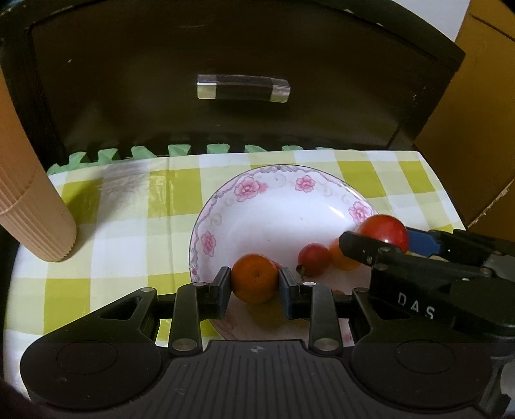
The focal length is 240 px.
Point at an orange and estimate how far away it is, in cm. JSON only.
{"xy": [254, 281], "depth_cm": 13.8}
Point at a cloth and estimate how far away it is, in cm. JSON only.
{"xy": [128, 245], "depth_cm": 19.3}
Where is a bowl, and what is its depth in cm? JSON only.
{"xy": [257, 213], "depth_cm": 21.9}
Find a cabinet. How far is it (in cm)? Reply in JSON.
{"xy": [225, 48], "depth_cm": 17.8}
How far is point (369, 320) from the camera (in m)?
0.068
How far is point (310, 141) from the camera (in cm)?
28.7
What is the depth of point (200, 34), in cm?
16.1
